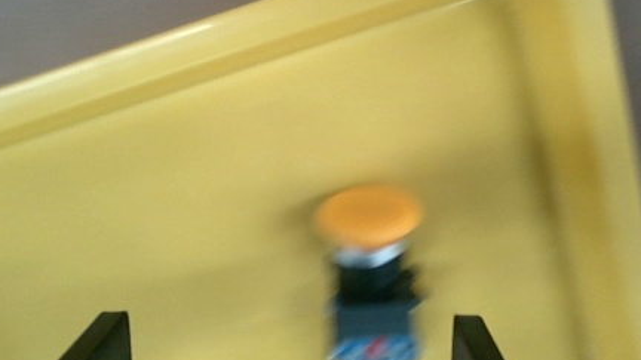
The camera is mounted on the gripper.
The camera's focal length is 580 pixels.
Operator: The yellow tray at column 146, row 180 is the target. How far do I shift sideways and vertically to align? [centimetres] Number only. Use signs: + is right and up.
Robot: -6.7, 2.8
Operator: How far should the end effector advance along its axis to be level with the yellow-orange cap? [centimetres] Number only.
Robot: 5.9
Operator: Lateral offset direction of the yellow-orange cap relative to the TCP: left or right?
Robot: right
Operator: Determine if the end effector, advanced 16 cm along its pointing direction, would still be short of the yellow tray. Answer yes or no.
Robot: No
